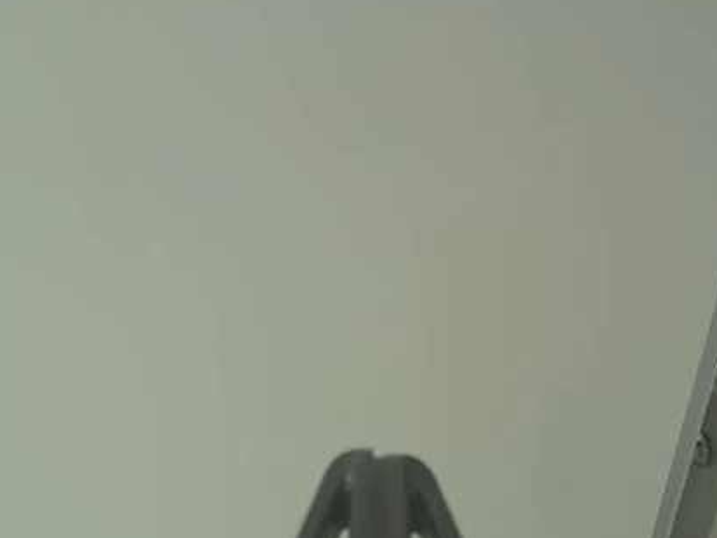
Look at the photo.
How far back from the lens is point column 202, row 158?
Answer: 677 mm.
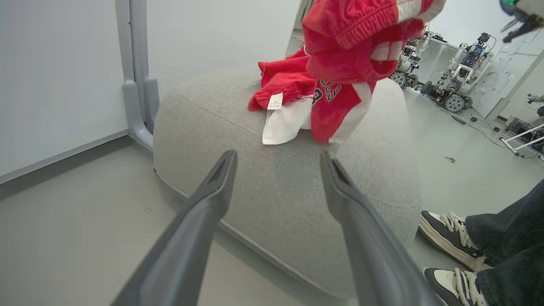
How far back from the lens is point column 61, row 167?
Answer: 557 mm.
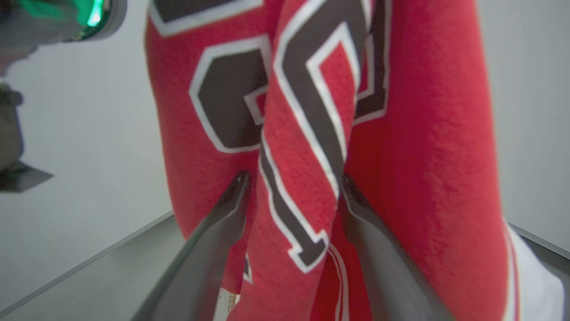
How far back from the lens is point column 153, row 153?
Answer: 508 mm.
